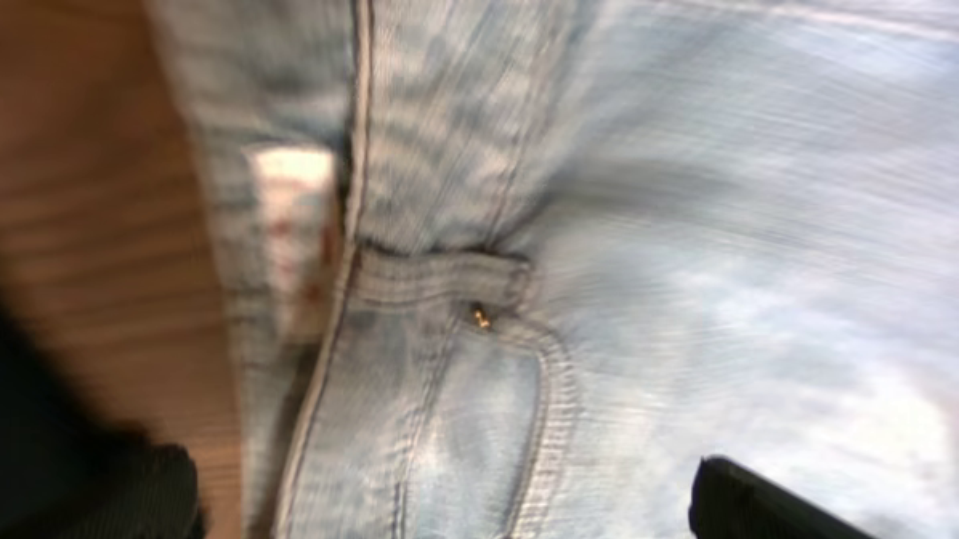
claw alignment to the denim located at <655, 175>: Right 6 centimeters and up 4 centimeters.
the denim located at <655, 175> z-depth: 14 centimeters.
